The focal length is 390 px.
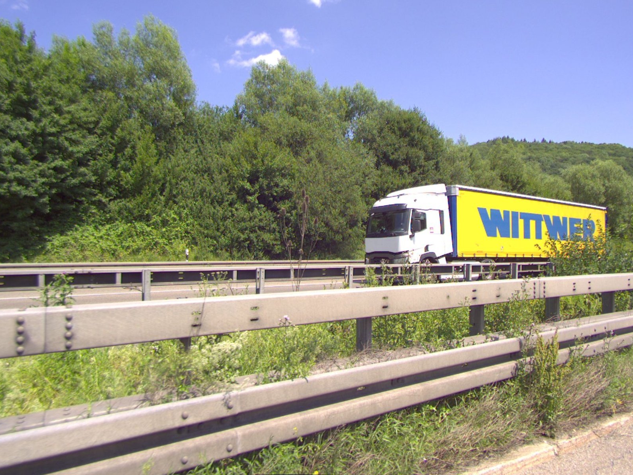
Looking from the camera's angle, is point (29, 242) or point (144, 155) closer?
point (29, 242)

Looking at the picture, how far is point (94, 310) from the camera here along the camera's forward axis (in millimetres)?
7965

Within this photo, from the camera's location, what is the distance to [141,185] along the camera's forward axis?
22.9 meters

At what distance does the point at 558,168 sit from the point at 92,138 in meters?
61.6

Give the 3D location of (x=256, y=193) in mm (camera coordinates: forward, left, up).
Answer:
(26159, 4109, 2846)

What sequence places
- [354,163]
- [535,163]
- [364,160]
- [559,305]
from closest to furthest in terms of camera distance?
[559,305], [354,163], [364,160], [535,163]

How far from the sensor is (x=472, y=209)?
17.1 metres

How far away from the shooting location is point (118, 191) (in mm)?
22890

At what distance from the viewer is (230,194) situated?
25.0m

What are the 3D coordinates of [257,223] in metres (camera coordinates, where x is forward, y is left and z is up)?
(25.90, 3.97, 0.87)

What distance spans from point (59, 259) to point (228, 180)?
422 inches

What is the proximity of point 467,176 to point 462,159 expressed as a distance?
7.69 feet

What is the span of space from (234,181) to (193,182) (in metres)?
2.74

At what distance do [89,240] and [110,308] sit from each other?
47.1 feet

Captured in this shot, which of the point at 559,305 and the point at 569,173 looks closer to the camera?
the point at 559,305

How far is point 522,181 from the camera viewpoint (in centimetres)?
4440

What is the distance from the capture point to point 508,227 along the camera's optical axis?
18673 millimetres

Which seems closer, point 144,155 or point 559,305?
point 559,305

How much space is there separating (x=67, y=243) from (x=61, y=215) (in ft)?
6.98

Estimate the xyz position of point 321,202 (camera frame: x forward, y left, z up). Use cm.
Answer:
(2749, -29, 235)

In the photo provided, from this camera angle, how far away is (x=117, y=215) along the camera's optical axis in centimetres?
2207

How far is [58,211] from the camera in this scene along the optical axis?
21.0m

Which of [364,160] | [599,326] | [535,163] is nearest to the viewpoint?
[599,326]
